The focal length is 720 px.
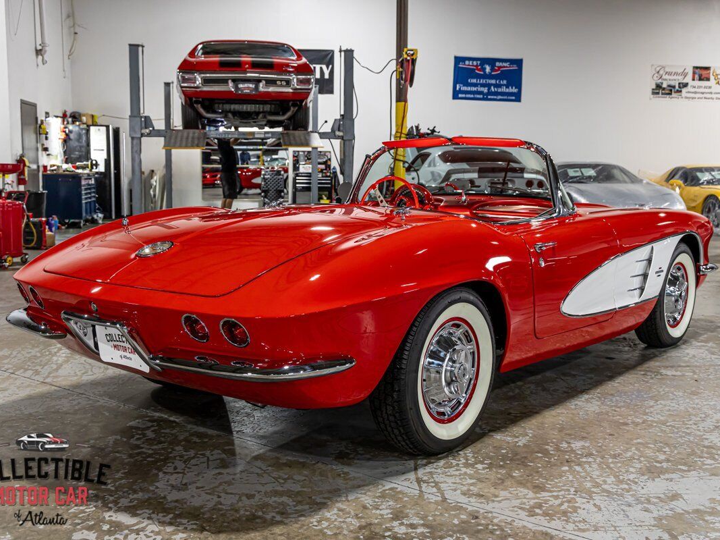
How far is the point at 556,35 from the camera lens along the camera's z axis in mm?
15029

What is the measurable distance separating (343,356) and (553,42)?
14437 mm

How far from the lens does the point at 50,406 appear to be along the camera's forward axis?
298 cm

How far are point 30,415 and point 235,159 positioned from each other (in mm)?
7035

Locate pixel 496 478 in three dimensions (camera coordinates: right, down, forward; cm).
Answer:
(44, 67, 232)

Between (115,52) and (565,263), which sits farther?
(115,52)

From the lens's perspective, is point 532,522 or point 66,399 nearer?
point 532,522

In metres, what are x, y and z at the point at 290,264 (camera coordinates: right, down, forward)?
(-0.21, -0.02, 2.18)

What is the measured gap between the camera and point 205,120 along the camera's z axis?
767 cm

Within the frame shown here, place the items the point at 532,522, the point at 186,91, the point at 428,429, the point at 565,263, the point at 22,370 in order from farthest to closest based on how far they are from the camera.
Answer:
the point at 186,91 > the point at 22,370 > the point at 565,263 > the point at 428,429 > the point at 532,522

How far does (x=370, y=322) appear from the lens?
2.13 m

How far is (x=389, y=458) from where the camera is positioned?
8.13 ft

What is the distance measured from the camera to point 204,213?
3.00 metres

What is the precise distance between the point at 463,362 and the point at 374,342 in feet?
1.67

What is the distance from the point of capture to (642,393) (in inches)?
130

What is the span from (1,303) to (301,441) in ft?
12.1

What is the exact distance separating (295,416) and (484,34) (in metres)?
13.4

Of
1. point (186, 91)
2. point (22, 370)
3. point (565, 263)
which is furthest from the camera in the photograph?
point (186, 91)

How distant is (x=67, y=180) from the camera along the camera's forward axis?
39.3ft

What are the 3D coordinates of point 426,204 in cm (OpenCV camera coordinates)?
(33, -32, 356)

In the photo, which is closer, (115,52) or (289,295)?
(289,295)

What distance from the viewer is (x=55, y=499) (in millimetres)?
2114

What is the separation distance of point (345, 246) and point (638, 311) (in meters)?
2.01
